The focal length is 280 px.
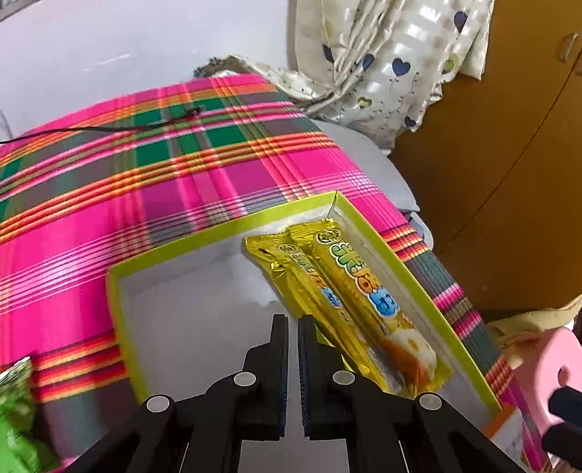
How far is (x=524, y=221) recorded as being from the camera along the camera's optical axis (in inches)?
22.48

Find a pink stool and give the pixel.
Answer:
(555, 370)

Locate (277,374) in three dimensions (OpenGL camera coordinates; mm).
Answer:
(-4, -44, -81)

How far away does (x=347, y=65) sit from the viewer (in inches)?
20.48

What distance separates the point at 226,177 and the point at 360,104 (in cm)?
56.8

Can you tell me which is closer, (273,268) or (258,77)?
(273,268)

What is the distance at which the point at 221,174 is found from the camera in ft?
0.751

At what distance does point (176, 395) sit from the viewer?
0.118 meters

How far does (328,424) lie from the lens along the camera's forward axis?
62 mm

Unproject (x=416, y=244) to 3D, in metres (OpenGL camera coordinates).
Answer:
(0.105, -0.006, -0.219)

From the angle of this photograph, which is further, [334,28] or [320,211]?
[334,28]

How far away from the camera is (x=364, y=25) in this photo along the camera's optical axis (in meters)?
0.450

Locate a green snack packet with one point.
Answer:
[7,424]

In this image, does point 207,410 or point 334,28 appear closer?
point 207,410

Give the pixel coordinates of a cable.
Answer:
(86,129)

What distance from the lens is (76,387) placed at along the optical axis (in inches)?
4.21

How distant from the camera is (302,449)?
0.371ft

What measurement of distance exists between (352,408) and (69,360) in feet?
0.524

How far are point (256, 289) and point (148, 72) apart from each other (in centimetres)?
53.3

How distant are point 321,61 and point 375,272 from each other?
0.514 m
